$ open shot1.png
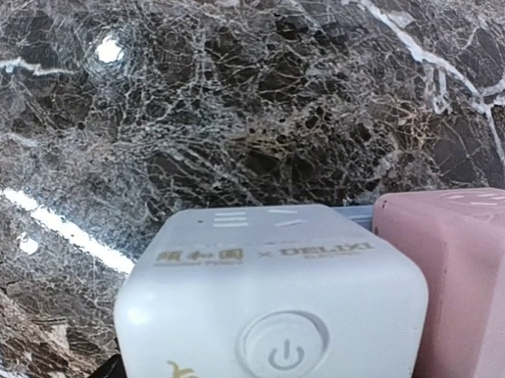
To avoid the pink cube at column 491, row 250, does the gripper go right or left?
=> left
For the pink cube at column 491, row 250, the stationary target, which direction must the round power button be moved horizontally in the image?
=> right
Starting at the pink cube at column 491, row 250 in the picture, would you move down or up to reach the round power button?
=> down
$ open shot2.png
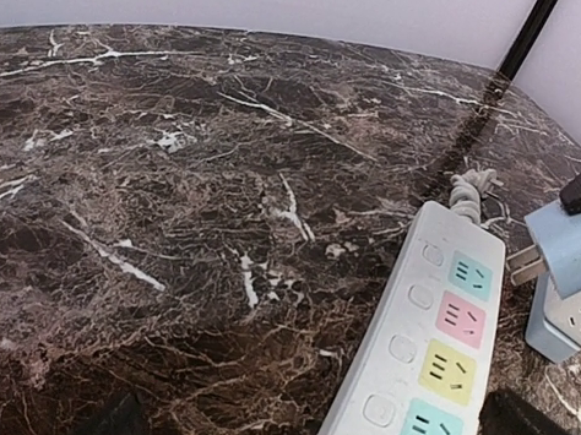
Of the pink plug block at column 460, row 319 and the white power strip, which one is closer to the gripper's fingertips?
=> the white power strip
